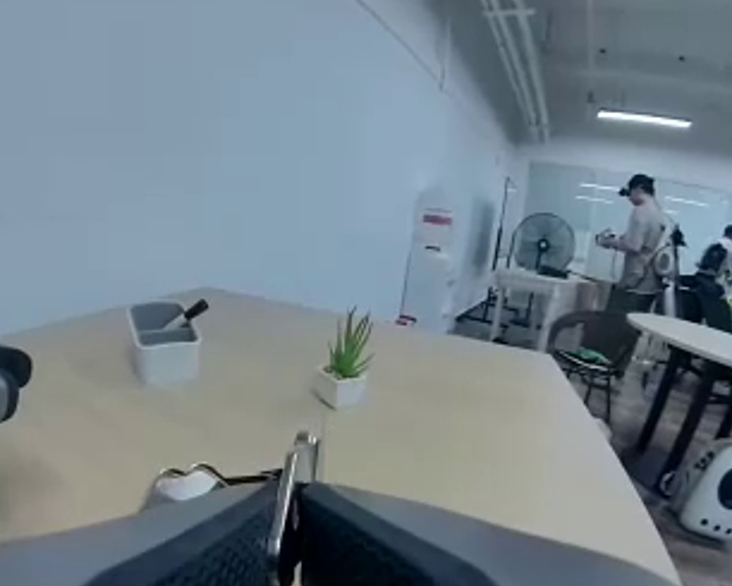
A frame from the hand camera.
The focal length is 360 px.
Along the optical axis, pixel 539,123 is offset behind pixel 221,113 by 12.0 ft.
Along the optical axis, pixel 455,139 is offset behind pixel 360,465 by 9.2 ft.
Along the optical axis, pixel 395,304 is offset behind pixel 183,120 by 5.5 ft.
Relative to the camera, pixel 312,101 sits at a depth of 4.7 ft.
